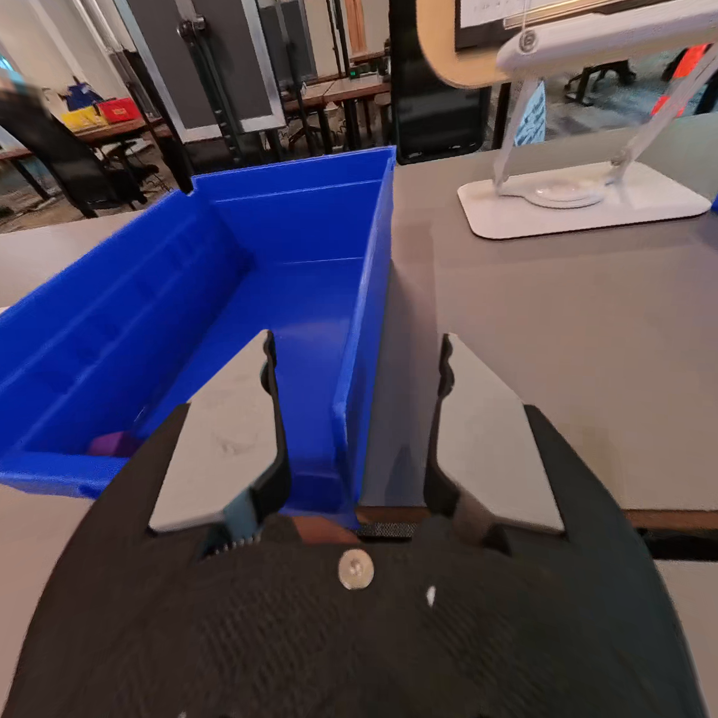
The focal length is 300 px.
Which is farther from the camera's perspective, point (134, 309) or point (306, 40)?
point (306, 40)

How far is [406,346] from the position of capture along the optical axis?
0.244 metres

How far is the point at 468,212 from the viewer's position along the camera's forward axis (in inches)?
14.73

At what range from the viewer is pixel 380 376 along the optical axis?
0.748 ft

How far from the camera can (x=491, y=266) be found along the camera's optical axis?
29.8cm

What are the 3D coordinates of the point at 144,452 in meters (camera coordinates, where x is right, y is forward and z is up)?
(-0.053, 0.074, -0.023)

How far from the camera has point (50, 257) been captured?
1.701 ft

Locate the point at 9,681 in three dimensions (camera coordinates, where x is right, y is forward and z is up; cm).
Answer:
(-16.5, 14.2, -15.2)

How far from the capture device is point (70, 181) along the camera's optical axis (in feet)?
6.939

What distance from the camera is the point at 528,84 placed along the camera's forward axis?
265 mm

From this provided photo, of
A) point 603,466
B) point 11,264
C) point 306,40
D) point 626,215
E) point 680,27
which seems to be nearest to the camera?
point 603,466

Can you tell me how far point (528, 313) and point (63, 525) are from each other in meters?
0.360

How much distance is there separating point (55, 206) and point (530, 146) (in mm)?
5745

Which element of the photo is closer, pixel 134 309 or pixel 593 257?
pixel 134 309

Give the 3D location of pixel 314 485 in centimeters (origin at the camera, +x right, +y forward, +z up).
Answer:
(-1.9, 12.7, -5.4)

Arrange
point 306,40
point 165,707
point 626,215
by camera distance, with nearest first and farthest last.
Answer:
point 165,707
point 626,215
point 306,40

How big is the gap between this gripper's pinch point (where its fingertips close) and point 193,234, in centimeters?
24.0

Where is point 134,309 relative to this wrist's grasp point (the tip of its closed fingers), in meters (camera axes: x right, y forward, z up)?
(-0.175, 0.083, 0.024)

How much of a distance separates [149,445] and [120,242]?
0.228 meters

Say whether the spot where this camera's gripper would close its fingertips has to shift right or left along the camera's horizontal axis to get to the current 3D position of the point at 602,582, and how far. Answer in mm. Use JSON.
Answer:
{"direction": "right", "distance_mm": 42}

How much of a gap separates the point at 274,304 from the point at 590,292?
0.941 feet

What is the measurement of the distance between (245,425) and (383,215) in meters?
0.184

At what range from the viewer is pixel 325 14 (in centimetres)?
366.7

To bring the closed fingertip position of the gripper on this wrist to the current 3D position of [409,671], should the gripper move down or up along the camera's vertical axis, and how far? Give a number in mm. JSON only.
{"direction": "down", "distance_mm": 56}

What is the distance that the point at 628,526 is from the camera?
60 millimetres

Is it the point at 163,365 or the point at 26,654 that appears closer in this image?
the point at 26,654

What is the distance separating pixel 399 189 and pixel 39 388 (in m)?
0.482
